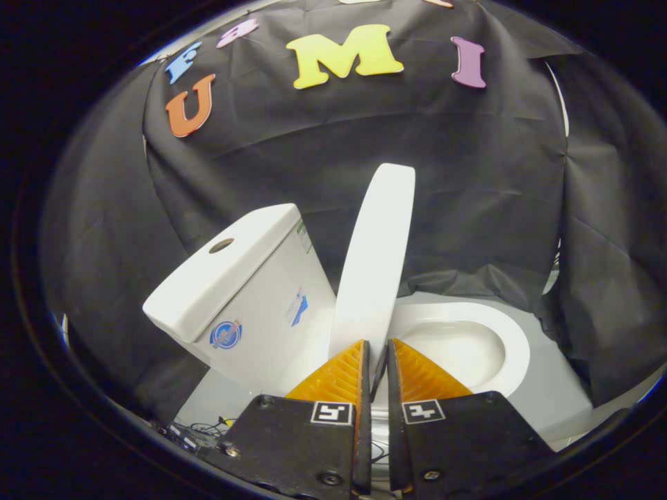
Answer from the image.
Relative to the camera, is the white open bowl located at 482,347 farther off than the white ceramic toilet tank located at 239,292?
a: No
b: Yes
b

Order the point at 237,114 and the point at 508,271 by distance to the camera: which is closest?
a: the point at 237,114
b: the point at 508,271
a

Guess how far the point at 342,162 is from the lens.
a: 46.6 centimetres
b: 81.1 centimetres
b

